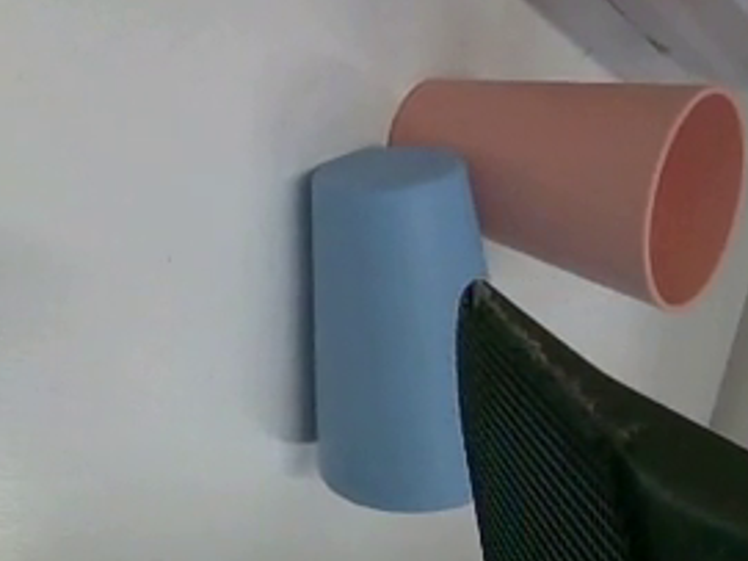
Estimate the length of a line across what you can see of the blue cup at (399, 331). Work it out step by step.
Physical size ≈ 14.0 cm
Opposite edges: (394, 150), (404, 511)
Size in the image = √((404 − 394)² + (511 − 150)²) = 361 px
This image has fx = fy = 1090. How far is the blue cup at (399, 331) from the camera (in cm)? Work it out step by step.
Depth = focal length × physical size / size in the image = 1090 × 14.0 / 361 = 42.3 cm
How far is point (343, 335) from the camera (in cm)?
42.3
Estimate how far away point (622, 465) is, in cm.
8.4
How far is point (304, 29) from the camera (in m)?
0.421
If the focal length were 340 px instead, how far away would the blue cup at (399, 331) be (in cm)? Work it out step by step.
Depth = focal length × physical size / size in the image = 340 × 14.0 / 361 = 13.2 cm
